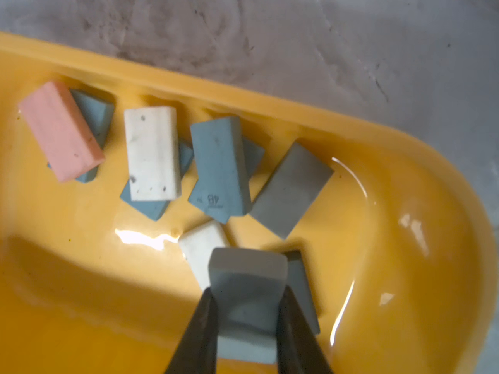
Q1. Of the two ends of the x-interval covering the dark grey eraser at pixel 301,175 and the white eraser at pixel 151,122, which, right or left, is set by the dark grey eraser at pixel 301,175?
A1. right

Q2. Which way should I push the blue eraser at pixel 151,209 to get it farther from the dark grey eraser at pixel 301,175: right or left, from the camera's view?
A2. left

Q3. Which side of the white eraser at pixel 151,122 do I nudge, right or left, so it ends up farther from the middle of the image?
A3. right

